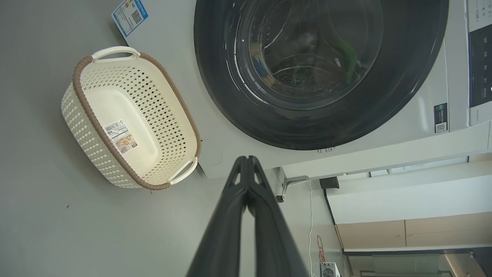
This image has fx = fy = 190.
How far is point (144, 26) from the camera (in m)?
0.470
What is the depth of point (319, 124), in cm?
43.2
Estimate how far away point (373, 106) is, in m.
0.378
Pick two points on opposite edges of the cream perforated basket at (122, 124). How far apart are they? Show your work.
Actual size ~ 23.5 cm
Edges: (82, 148), (178, 92)
Size in pixels = sqrt((178 - 82)**2 + (148 - 92)**2) = 111 px
